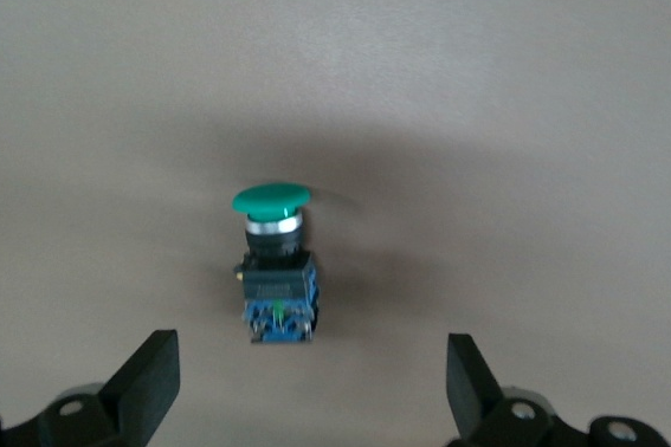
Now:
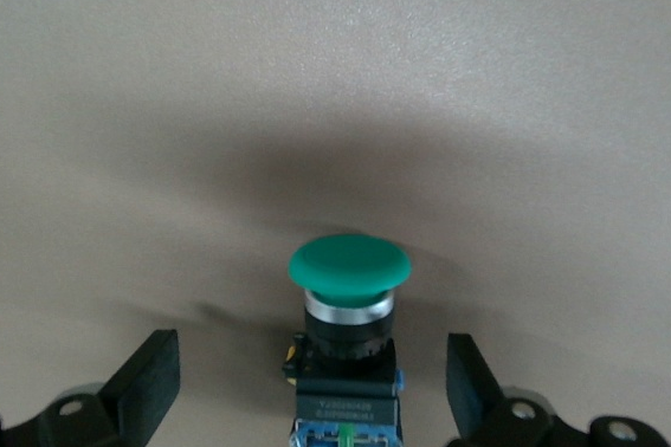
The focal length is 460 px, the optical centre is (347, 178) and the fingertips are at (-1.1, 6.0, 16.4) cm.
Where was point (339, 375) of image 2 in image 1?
[268, 267]
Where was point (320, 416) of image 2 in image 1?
[259, 296]
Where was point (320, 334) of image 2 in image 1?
[254, 243]
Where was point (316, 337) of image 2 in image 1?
[253, 246]
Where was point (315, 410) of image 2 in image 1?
[255, 292]
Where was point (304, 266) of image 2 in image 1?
[243, 200]
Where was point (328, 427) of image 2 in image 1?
[265, 304]
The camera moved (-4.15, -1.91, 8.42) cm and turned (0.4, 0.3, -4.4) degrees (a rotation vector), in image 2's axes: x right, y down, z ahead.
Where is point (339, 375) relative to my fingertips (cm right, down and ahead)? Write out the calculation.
Same point in image 1: (268, 267)
Lens distortion: small
Corrected for the turn = (268, 267) rotated by (-0.4, -0.3, 4.4) degrees = (259, 264)
Shift in y = 264 − 375 = -111 px
Pixels from centre = 264 − 178 = 86 px
Depth = (focal length × move down − pixels from centre × move ahead) ÷ shift = (460 × (-1.91) − 86 × 8.42) ÷ (-111) = (-878.6 − 724.12) ÷ (-111) = -1602.72 ÷ (-111) = 14.4 cm
Right of the camera = (x − centre x) × depth ÷ focal length = (339 − 347) × 14.4 ÷ 460 = -0.3 cm
Down from the camera = (y − centre y) × depth ÷ focal length = (375 − 178) × 14.4 ÷ 460 = 6.2 cm
Offset = (right, down, depth) − fingertips = (-0.3, 6.2, 14.4) − (-1.1, 6.0, 16.4) = (0.8, 0.2, -2.0) cm
Between the fingers? yes
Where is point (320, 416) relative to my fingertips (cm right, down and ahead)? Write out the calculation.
Same point in image 1: (259, 296)
Lens distortion: small
Corrected for the turn = (259, 296) rotated by (-0.4, -0.3, 4.4) degrees = (247, 292)
Shift in y = 292 − 416 = -124 px
Pixels from centre = 292 − 178 = 114 px
Depth = (focal length × move down − pixels from centre × move ahead) ÷ shift = (460 × (-1.91) − 114 × 8.42) ÷ (-124) = (-878.6 − 959.88) ÷ (-124) = -1838.48 ÷ (-124) = 14.8 cm
Right of the camera = (x − centre x) × depth ÷ focal length = (320 − 347) × 14.8 ÷ 460 = -0.9 cm
Down from the camera = (y − centre y) × depth ÷ focal length = (416 − 178) × 14.8 ÷ 460 = 7.7 cm
Offset = (right, down, depth) − fingertips = (-0.9, 7.7, 14.8) − (-1.1, 6.0, 16.4) = (0.2, 1.7, -1.6) cm
Between the fingers? maybe
